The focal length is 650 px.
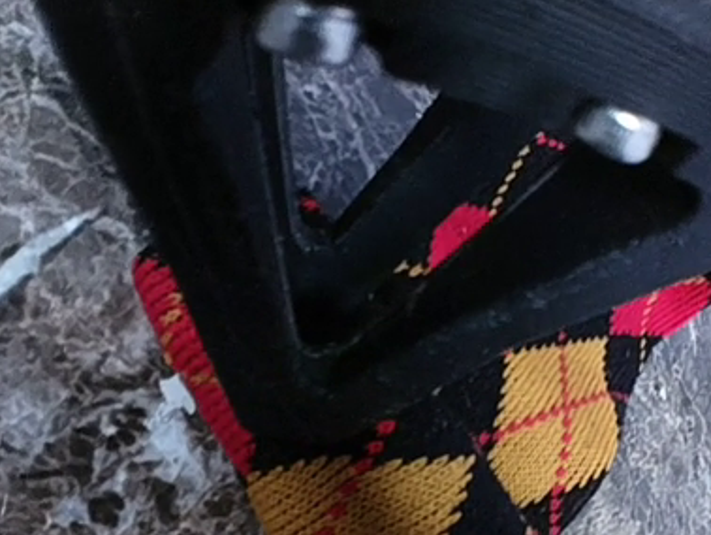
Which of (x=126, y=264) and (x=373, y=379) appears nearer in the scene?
(x=373, y=379)

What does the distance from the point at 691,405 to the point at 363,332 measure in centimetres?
15.2

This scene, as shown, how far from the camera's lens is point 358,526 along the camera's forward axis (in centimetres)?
8.3

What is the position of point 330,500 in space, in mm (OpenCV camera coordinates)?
(-4, 31, 83)

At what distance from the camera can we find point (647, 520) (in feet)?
0.532

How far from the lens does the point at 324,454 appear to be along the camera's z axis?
8.3cm

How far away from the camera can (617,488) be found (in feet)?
0.504

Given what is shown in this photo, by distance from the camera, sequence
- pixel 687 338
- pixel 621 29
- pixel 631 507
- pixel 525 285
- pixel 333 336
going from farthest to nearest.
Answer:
pixel 687 338
pixel 631 507
pixel 333 336
pixel 525 285
pixel 621 29

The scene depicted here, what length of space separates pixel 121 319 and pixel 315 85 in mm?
52

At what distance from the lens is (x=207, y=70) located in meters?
0.036

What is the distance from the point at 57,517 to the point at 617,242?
82 millimetres

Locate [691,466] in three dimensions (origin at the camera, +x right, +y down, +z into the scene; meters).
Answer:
(0.106, 0.062, 0.177)

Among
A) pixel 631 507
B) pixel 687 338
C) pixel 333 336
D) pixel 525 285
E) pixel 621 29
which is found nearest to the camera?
pixel 621 29

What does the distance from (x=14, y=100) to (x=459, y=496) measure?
0.086 metres

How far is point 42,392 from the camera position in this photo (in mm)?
83

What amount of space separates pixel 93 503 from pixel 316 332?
1.72 inches

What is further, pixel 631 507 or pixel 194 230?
pixel 631 507

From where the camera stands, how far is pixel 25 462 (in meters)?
0.080

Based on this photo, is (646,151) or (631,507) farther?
(631,507)

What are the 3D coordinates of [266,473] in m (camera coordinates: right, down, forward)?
(-0.012, 0.028, 0.085)

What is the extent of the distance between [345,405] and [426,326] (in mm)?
16

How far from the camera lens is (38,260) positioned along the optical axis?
0.084m

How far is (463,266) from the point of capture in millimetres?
62
